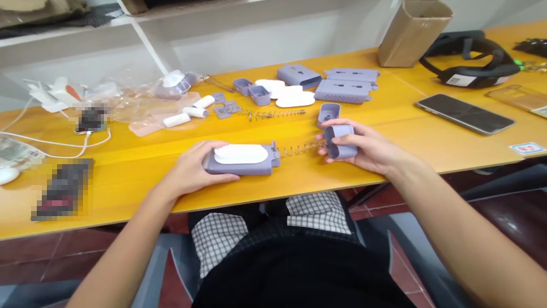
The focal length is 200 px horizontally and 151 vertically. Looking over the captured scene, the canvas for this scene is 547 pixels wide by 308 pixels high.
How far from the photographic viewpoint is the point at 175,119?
477mm

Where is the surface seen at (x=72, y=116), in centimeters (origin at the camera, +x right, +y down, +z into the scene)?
(-59.0, -14.6, 52.6)

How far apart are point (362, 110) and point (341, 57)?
30.9 cm

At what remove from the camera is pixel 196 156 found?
32.1 centimetres

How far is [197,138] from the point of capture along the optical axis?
45.7 cm

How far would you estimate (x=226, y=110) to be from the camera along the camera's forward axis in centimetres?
50.9

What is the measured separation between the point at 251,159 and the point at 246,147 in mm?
28

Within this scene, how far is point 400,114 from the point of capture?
0.490 meters

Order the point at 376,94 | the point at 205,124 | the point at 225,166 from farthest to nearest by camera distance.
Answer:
1. the point at 376,94
2. the point at 205,124
3. the point at 225,166

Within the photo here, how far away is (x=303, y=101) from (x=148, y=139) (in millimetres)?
400

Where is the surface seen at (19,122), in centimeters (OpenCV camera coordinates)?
(-79.7, -13.1, 54.1)

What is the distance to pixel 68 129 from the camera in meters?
0.498

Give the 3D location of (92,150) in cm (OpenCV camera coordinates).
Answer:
(-43.6, -1.2, 43.9)

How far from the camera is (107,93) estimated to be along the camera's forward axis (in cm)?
57.2

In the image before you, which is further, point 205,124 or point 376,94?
point 376,94

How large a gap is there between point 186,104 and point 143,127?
13.7 cm

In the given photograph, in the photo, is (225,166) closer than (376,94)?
Yes

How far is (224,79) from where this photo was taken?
627 mm

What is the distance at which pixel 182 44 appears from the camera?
74.7 cm

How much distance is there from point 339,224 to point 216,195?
0.973ft

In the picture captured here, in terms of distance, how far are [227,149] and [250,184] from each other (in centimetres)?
9.6

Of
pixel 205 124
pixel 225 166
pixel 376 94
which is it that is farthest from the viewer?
pixel 376 94
